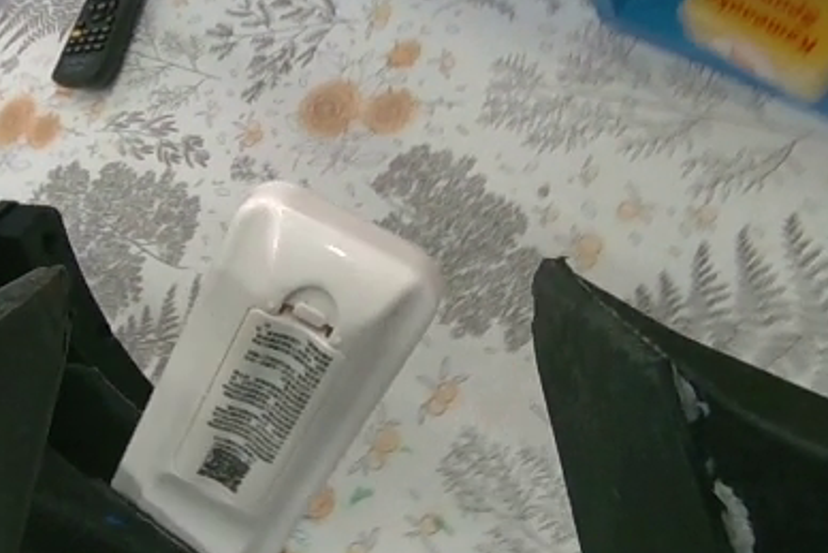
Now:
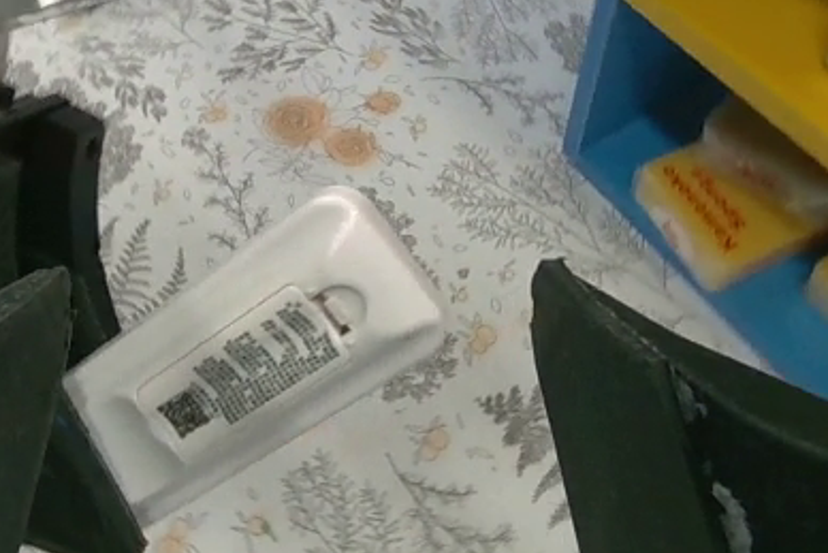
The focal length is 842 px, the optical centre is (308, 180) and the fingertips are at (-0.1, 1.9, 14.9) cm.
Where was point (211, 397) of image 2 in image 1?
[240, 444]
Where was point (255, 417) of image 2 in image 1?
[289, 448]
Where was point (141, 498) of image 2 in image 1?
out of view
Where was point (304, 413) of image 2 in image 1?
[339, 426]
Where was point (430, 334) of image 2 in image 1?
[416, 301]
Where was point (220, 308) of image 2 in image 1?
[203, 357]
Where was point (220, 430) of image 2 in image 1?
[265, 472]
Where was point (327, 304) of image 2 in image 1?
[296, 312]
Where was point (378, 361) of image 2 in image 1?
[381, 348]
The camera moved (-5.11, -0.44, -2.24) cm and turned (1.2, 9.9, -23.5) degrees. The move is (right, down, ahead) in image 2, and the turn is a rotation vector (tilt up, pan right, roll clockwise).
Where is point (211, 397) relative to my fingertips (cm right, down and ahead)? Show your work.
In image 1: (240, 444)
Lens distortion: small
Corrected for the turn = (240, 444) rotated by (-1.2, -9.9, 23.5) degrees = (-17, 392)
Shift in x = -17 - 211 = -228 px
Pixels from centre = -17 - 308 = -325 px
Depth = (focal length × move right - pixels from centre × move ahead) / shift = (842 × (-5.11) - (-325) × (-2.24)) / (-228) = (-4302.62 - 728) / (-228) = -5030.62 / (-228) = 22.1 cm
Right of the camera = (x - centre x) × depth / focal length = (211 - 308) × 22.1 / 842 = -2.5 cm
Down from the camera = (y - centre y) × depth / focal length = (397 - 180) × 22.1 / 842 = 5.7 cm
Offset = (right, down, depth) - fingertips = (-2.5, 5.7, 22.1) - (-0.1, 1.9, 14.9) = (-2.4, 3.8, 7.2) cm
Would the fingertips close on that exact spot? no
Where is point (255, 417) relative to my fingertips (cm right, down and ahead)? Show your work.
In image 1: (289, 448)
Lens distortion: small
Corrected for the turn = (289, 448) rotated by (-1.2, -9.9, 23.5) degrees = (31, 414)
Shift in x = 31 - 255 = -224 px
Pixels from centre = 31 - 308 = -277 px
Depth = (focal length × move right - pixels from centre × move ahead) / shift = (842 × (-5.11) - (-277) × (-2.24)) / (-224) = (-4302.62 - 620.48) / (-224) = -4923.1 / (-224) = 22.0 cm
Right of the camera = (x - centre x) × depth / focal length = (255 - 308) × 22.0 / 842 = -1.4 cm
Down from the camera = (y - centre y) × depth / focal length = (417 - 180) × 22.0 / 842 = 6.2 cm
Offset = (right, down, depth) - fingertips = (-1.4, 6.2, 22.0) - (-0.1, 1.9, 14.9) = (-1.3, 4.3, 7.1) cm
Would the fingertips close on that exact spot? no
